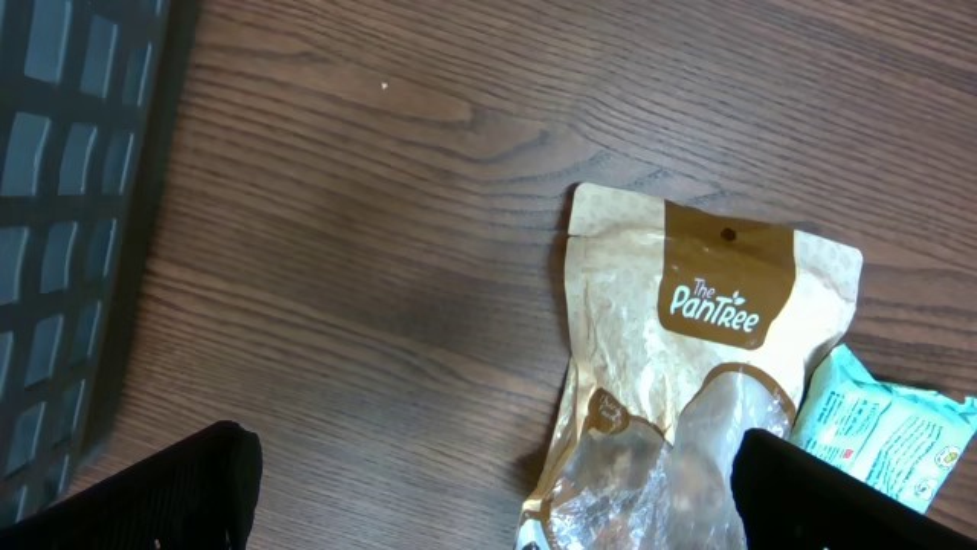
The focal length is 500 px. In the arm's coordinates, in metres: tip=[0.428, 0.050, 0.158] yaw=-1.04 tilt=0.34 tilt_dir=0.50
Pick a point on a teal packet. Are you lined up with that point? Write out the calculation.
Teal packet: pixel (887, 430)
Going straight down, the gripper lands at: (484, 304)
Error right in the image ~ 0.197 m
Error up in the image ~ -0.055 m
Image right, in the arm's axes = (cos(yaw), sin(yaw)) = (cos(-1.04), sin(-1.04)) = (0.506, -0.862)
Image up, in the arm's axes = (-sin(yaw), cos(yaw)) = (0.862, 0.506)
Move = error right * image right + error up * image up = 0.197 * (0.506, -0.862) + (-0.055) * (0.862, 0.506) = (0.052, -0.198) m
Target = tip + move = (0.428, 0.050) + (0.052, -0.198) = (0.480, -0.148) m
Length of the move = sqrt(0.052**2 + (-0.198)**2) = 0.205 m
Lined up (within 0.02 m)? 0.205 >= 0.02, so no
